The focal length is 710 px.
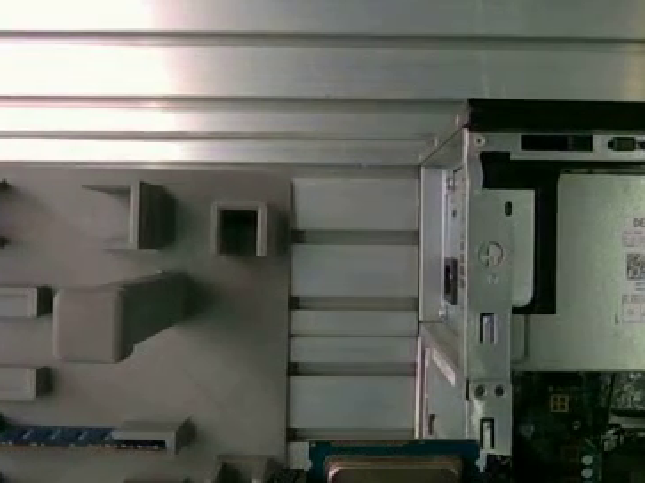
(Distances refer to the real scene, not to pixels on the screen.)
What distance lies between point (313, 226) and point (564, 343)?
19.5cm

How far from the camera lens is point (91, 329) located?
11.20 inches

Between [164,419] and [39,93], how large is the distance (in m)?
0.21

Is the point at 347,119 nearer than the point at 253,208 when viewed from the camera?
No

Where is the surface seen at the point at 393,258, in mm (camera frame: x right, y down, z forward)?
(43, 10, 426)

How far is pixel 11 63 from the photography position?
43.5cm

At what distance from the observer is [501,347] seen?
253mm

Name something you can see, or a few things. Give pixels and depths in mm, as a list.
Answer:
- grey tray [89,340]: 284 mm

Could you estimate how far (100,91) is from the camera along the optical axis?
433mm

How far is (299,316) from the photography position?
1.405ft

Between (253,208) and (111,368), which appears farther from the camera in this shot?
(111,368)

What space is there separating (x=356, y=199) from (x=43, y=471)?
9.71 inches

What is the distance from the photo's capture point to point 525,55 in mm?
423

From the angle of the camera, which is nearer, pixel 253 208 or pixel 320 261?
pixel 253 208

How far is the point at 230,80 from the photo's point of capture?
429 millimetres

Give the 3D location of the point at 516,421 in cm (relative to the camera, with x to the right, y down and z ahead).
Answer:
(11.2, 10.4, 40.6)

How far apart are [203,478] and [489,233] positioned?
10.15 inches

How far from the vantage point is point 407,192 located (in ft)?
1.40
